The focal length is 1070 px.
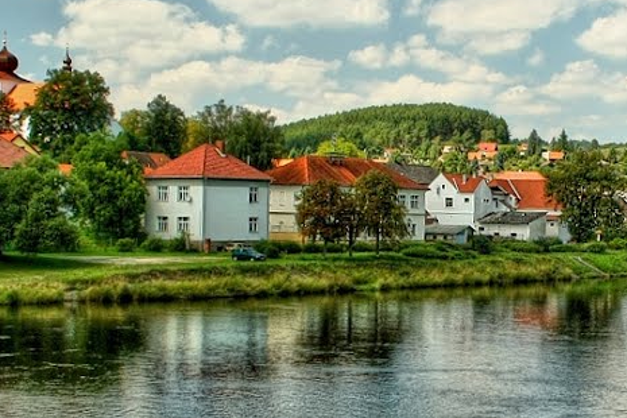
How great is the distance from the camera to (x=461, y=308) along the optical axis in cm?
7043

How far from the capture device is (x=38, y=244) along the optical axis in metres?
72.8

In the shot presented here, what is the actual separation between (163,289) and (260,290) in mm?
7346

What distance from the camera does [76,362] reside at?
46.4m

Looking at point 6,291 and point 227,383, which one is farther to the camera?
point 6,291

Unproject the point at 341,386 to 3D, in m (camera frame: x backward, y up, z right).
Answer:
(-41.98, -7.01, 1.12)

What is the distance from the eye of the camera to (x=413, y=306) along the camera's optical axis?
70.1m

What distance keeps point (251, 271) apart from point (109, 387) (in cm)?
3495

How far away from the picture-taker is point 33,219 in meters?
72.9

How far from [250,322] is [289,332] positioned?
4.18 m

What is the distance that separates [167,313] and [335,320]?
31.8ft

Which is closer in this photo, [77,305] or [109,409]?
[109,409]

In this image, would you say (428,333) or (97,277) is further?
(97,277)

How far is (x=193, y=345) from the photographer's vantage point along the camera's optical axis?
169ft

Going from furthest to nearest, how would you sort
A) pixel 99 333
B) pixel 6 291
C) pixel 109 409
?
pixel 6 291
pixel 99 333
pixel 109 409

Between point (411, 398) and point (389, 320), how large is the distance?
75.1ft

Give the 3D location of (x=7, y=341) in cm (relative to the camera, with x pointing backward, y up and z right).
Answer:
(-5135, -624, -1411)

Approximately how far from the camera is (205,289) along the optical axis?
234 ft

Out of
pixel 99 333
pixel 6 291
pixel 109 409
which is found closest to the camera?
pixel 109 409

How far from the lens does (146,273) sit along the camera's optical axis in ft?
233

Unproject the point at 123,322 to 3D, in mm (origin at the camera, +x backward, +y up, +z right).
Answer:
(-58631, -6170, -10115)

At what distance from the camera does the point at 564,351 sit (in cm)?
5177

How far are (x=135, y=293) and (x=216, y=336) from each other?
48.9 ft
